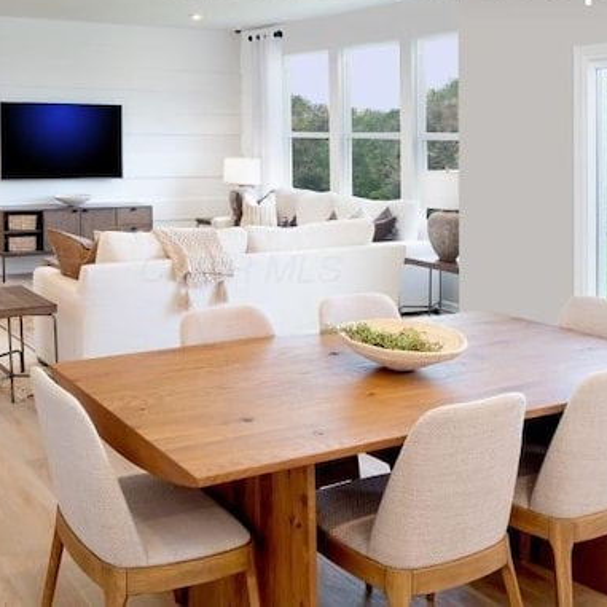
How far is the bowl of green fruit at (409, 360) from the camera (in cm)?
292.8
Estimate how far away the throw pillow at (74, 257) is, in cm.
584.0
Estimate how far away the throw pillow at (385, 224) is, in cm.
806.2
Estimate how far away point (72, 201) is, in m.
9.961
